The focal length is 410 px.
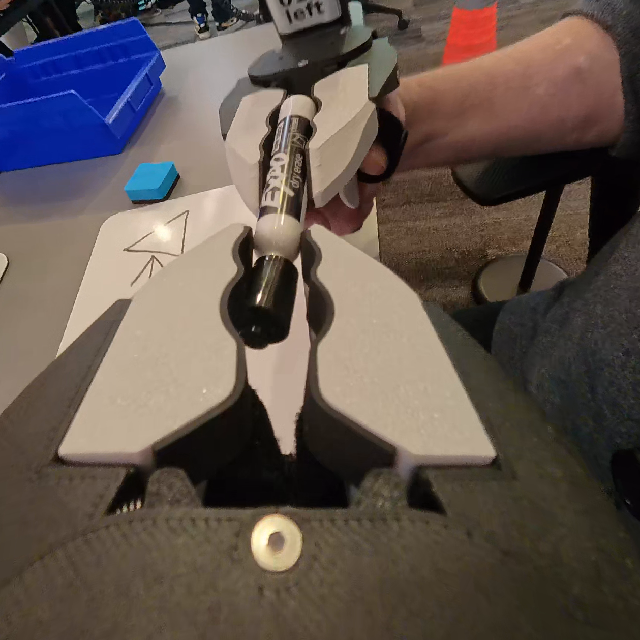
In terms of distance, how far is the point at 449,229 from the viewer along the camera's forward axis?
134.1 cm

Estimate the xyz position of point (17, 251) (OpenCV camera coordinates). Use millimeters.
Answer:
(-363, -83, 447)

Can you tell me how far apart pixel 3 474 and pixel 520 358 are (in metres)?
0.372

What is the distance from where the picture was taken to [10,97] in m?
0.612

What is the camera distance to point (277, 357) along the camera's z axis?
0.314m

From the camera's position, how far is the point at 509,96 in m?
0.286

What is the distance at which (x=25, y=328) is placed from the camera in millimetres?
378

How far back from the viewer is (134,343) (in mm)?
80

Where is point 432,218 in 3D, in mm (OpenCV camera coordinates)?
(367, -352, 1376)

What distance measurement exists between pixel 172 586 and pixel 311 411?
33 mm

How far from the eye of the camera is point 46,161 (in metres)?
0.541

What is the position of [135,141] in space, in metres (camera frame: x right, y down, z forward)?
(-0.267, -0.260, 0.535)

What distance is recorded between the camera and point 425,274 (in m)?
1.268

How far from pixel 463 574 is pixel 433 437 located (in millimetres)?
20

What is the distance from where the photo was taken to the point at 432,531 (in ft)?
0.184

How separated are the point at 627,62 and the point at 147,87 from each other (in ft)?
1.864
